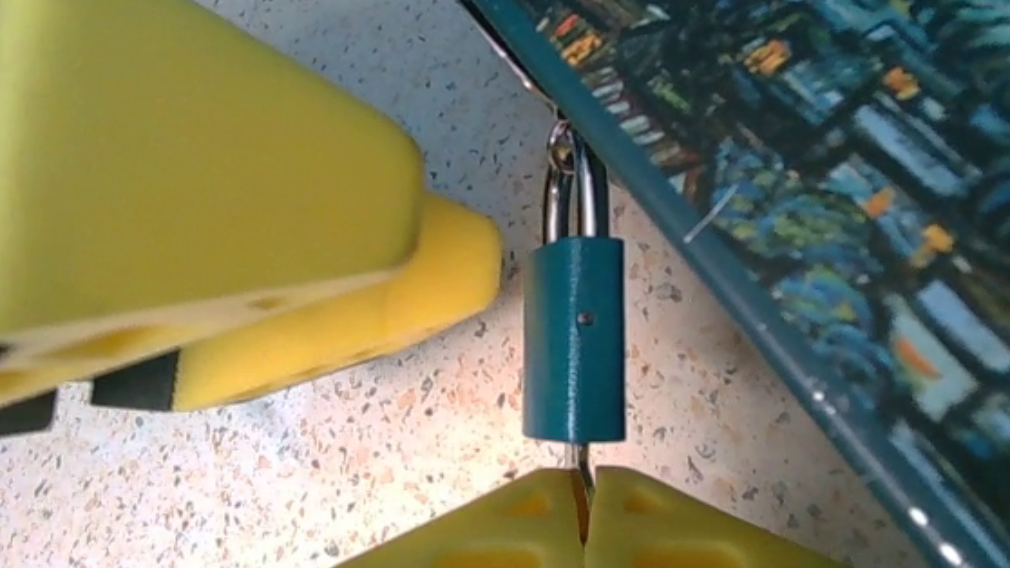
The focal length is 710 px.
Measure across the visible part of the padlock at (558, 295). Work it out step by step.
Real size ~ 1.3 cm
Endpoints: (524, 295), (623, 295)
Apparent size = 623 - 524 = 99 px
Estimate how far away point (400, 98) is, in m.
0.20
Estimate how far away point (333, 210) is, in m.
0.07
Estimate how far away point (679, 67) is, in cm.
6.1
